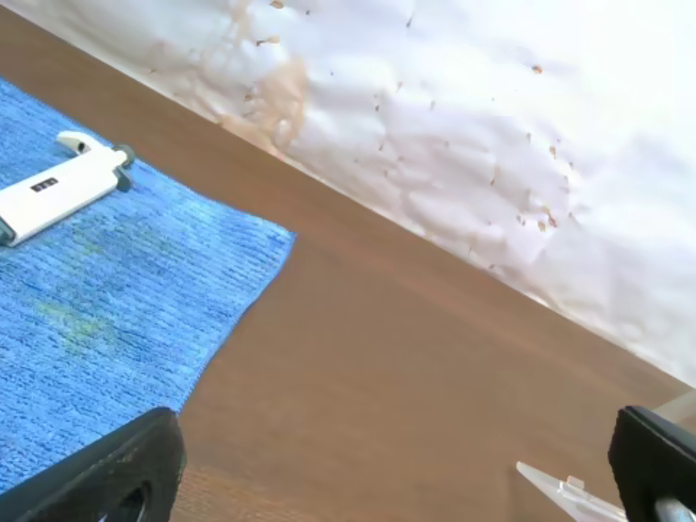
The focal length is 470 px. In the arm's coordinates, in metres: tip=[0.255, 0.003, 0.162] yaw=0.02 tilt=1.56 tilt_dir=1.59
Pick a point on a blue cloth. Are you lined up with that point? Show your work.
Blue cloth: pixel (84, 318)
Where the gripper would land if lowered straight down: below the image
Offset right in the image: about -0.121 m
Offset up in the image: about 0.146 m
Image right, in the arm's axes = (cos(yaw), sin(yaw)) = (cos(0.02), sin(0.02)) = (1.000, 0.020)
Image up, in the arm's axes = (-sin(yaw), cos(yaw)) = (-0.020, 1.000)
Move = offset right * image right + offset up * image up = -0.121 * (1.000, 0.020) + 0.146 * (-0.020, 1.000) = (-0.124, 0.144) m
New position = tip + move = (0.255, 0.003) + (-0.124, 0.144) = (0.131, 0.147) m
Distance to move = sqrt((-0.124)^2 + 0.144^2) = 0.190 m
Lined up (within 0.02 m)? 0.190 >= 0.02, so no
